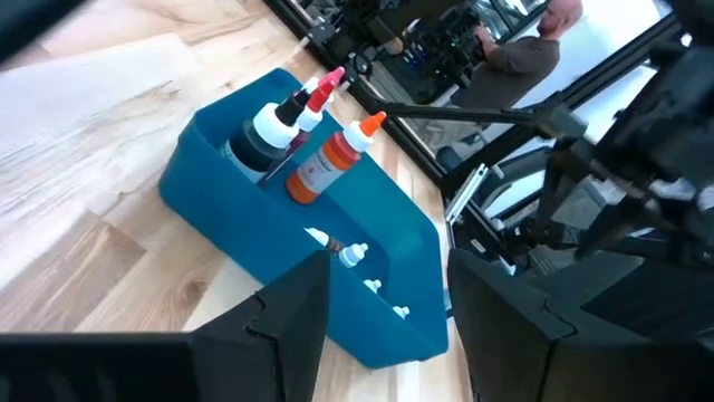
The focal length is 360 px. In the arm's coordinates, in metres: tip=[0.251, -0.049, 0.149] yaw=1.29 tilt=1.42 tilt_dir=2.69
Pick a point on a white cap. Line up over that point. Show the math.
White cap: at (273, 132)
Where the gripper would land: below the picture
Offset right in the picture ~ -0.036 m
Offset up in the picture ~ 0.136 m
Picture right, in the arm's axes = (cos(yaw), sin(yaw)) = (cos(1.29), sin(1.29)) = (0.277, 0.961)
Picture up, in the arm's axes = (-sin(yaw), cos(yaw)) = (-0.961, 0.277)
Move = offset right * picture right + offset up * picture up = -0.036 * (0.277, 0.961) + 0.136 * (-0.961, 0.277) = (-0.141, 0.003) m
New position = tip + move = (0.251, -0.049) + (-0.141, 0.003) = (0.110, -0.046) m
Length of the move = sqrt((-0.141)**2 + 0.003**2) = 0.141 m
Lined up to begin with (within 0.02 m)? 0.141 >= 0.02, so no
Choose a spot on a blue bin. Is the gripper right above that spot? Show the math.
Blue bin: at (249, 218)
Where the gripper would land: below the picture
Offset right in the picture ~ -0.010 m
Offset up in the picture ~ 0.116 m
Picture right, in the arm's axes = (cos(yaw), sin(yaw)) = (cos(1.29), sin(1.29)) = (0.277, 0.961)
Picture up, in the arm's axes = (-sin(yaw), cos(yaw)) = (-0.961, 0.277)
Move = offset right * picture right + offset up * picture up = -0.010 * (0.277, 0.961) + 0.116 * (-0.961, 0.277) = (-0.114, 0.023) m
New position = tip + move = (0.251, -0.049) + (-0.114, 0.023) = (0.137, -0.026) m
Length of the move = sqrt((-0.114)**2 + 0.023**2) = 0.116 m
Lined up (within 0.02 m)? 0.116 >= 0.02, so no
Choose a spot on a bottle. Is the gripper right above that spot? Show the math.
Bottle: at (338, 154)
Where the gripper would land: below the picture
Offset right in the picture ~ 0.029 m
Offset up in the picture ~ 0.224 m
Picture right, in the arm's axes = (cos(yaw), sin(yaw)) = (cos(1.29), sin(1.29)) = (0.277, 0.961)
Picture up, in the arm's axes = (-sin(yaw), cos(yaw)) = (-0.961, 0.277)
Move = offset right * picture right + offset up * picture up = 0.029 * (0.277, 0.961) + 0.224 * (-0.961, 0.277) = (-0.207, 0.090) m
New position = tip + move = (0.251, -0.049) + (-0.207, 0.090) = (0.044, 0.041) m
Length of the move = sqrt((-0.207)**2 + 0.090**2) = 0.226 m
Lined up (within 0.02 m)? 0.226 >= 0.02, so no
